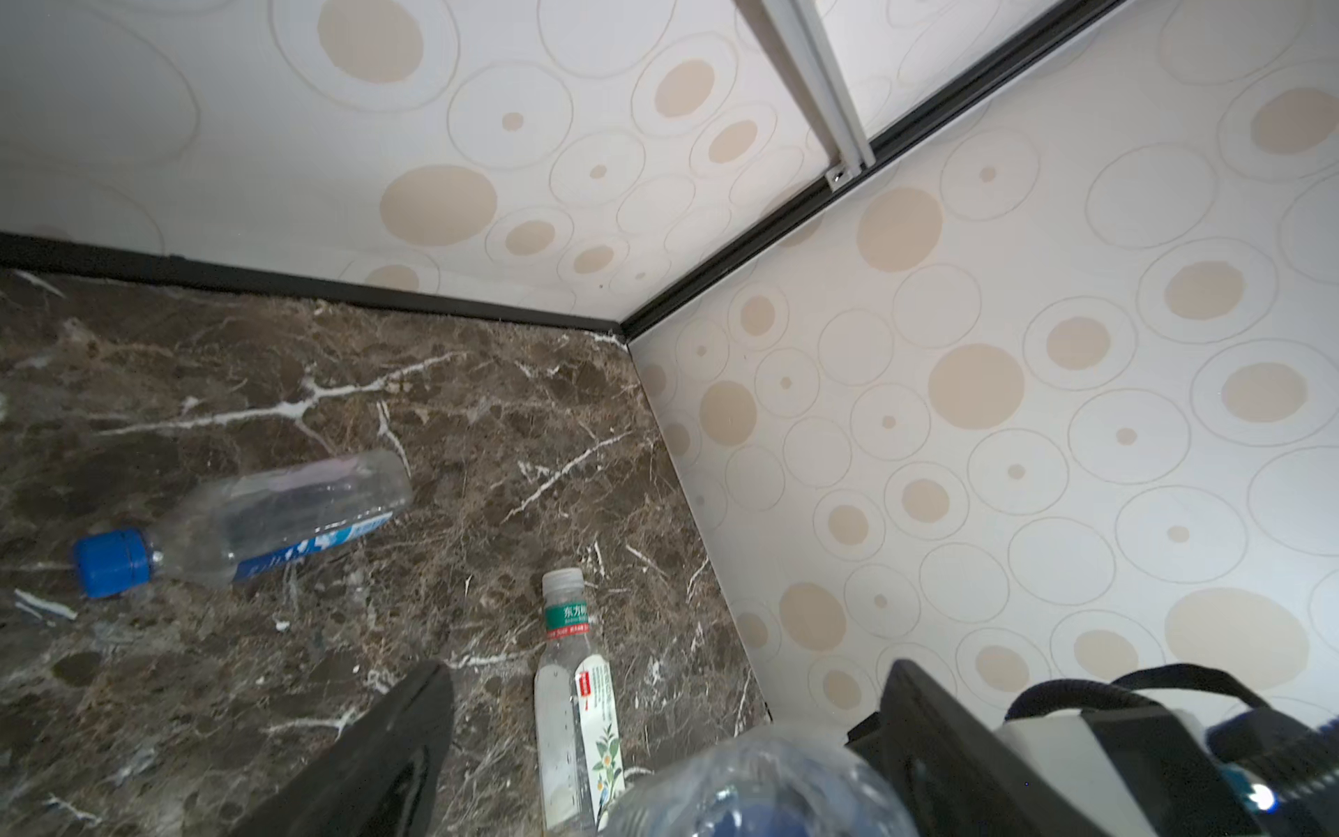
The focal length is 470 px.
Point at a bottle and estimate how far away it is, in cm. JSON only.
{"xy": [253, 521], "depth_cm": 28.0}
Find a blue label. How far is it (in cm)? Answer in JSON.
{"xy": [332, 538], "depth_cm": 31.6}
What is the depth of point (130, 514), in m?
0.28
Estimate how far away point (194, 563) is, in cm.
26.4
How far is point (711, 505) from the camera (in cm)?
82.8
